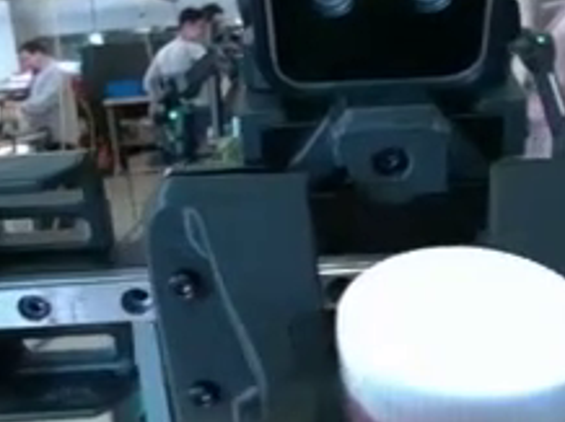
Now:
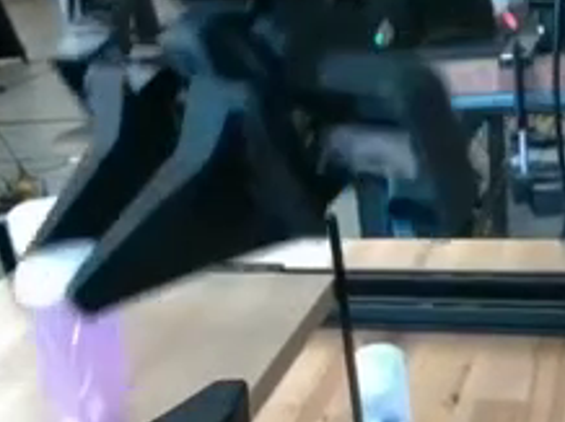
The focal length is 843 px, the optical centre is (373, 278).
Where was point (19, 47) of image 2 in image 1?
out of view
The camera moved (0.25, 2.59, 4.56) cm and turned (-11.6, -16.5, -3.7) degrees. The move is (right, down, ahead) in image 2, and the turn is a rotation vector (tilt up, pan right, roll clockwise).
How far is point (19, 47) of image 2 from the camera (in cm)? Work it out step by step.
In image 1: out of view, so can't triangulate
Depth: about 478.8 cm
